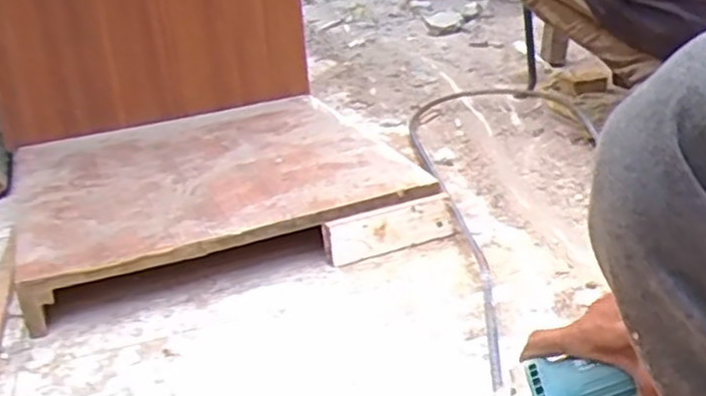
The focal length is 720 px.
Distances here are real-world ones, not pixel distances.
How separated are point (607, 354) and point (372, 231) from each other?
0.533 m

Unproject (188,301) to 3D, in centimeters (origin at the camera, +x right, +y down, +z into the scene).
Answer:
(-21.1, 13.3, 92.9)

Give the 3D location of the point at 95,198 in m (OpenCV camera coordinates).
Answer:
(-0.382, 0.000, 1.075)

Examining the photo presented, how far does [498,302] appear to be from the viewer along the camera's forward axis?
2.834 ft

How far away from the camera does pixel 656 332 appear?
0.291m

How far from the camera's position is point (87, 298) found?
90.2 centimetres

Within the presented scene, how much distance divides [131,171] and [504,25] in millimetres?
1661

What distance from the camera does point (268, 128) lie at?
1.313 metres

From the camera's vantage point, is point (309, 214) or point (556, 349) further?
point (309, 214)

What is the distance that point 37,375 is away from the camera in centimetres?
81.1

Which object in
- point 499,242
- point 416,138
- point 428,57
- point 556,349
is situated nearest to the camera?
point 556,349

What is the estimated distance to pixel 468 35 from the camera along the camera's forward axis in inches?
92.64

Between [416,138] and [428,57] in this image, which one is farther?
[428,57]

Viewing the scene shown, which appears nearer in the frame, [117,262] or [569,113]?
[117,262]

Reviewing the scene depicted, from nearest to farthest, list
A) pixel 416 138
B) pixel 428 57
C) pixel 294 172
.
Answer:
1. pixel 294 172
2. pixel 416 138
3. pixel 428 57

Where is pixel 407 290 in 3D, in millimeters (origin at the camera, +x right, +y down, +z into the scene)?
(70, 118, 915)

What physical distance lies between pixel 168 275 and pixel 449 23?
1.784 metres

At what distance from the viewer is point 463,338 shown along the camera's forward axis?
809 mm

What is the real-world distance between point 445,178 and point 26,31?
35.14 inches

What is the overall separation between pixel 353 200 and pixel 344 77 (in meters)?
1.054

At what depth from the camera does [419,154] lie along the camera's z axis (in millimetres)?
1353

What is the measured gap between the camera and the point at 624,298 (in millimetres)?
294

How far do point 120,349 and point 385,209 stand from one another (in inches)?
15.11
